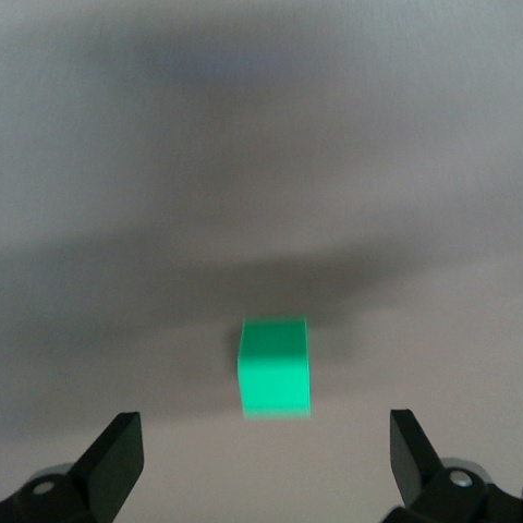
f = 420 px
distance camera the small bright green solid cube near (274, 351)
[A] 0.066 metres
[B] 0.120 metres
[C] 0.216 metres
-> C
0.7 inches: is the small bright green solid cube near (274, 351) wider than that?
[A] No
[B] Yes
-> B
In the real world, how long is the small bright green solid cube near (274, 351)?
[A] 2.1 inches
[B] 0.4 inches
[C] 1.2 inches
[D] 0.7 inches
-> A
